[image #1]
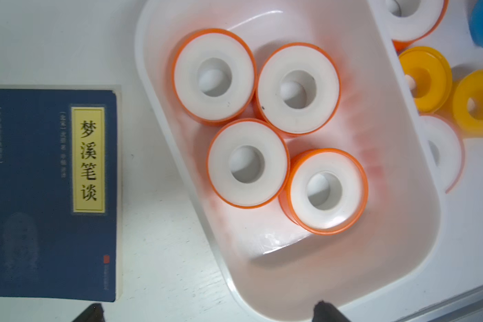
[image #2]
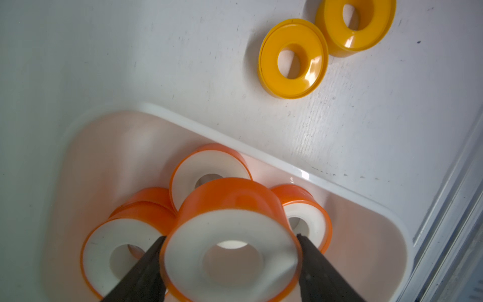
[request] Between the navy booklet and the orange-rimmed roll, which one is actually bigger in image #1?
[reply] the navy booklet
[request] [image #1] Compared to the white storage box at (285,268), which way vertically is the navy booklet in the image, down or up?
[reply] up
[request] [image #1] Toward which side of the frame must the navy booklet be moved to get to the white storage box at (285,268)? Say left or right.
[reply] right
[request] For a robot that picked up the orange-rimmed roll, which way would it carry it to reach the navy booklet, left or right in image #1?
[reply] left
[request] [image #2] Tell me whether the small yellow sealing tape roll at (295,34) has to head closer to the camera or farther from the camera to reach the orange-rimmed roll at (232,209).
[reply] closer
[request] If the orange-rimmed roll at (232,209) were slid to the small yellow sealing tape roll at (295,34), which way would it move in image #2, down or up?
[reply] up
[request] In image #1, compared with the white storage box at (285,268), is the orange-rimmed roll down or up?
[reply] up
